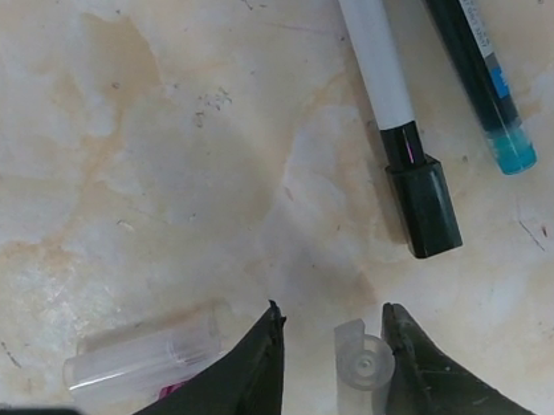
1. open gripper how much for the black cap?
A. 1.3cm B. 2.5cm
A. 1.3cm
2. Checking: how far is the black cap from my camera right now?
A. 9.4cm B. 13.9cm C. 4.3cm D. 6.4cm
B. 13.9cm
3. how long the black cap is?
2.2cm
